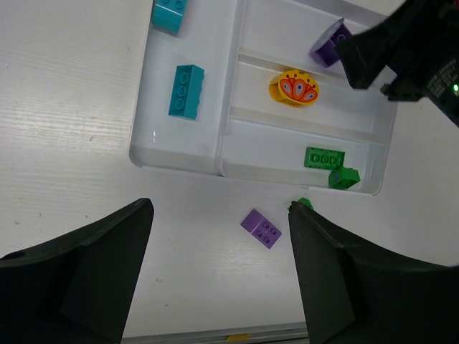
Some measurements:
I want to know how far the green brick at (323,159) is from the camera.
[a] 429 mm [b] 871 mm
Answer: a
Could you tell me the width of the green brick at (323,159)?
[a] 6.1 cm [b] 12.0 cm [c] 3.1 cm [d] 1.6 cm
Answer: c
